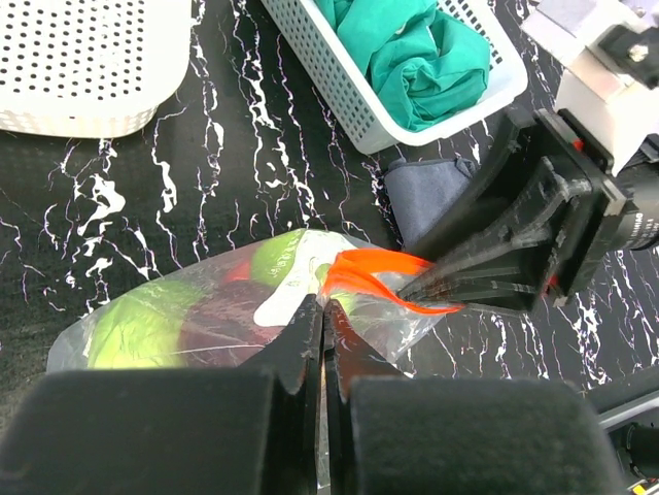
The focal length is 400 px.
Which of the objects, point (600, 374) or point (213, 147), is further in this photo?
point (600, 374)

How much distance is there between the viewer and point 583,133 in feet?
0.627

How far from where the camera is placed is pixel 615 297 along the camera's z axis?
2.084 ft

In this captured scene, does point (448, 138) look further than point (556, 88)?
No

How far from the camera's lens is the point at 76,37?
1.257 ft

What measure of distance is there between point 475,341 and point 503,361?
0.048m

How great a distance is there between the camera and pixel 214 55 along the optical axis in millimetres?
450

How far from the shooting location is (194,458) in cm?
3.1

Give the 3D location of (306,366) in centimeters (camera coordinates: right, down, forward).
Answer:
(-0.5, 2.5, 8.6)

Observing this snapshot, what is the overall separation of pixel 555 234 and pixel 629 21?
0.095m

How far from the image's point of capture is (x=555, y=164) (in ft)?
0.605

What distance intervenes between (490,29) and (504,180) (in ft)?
1.312

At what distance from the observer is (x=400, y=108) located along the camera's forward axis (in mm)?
397

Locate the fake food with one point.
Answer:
(144, 330)

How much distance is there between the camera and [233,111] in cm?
44.0

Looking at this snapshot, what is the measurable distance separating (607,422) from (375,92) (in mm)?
538

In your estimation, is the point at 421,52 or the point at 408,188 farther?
the point at 408,188

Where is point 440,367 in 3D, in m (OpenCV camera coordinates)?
(0.126, 0.134, 0.462)
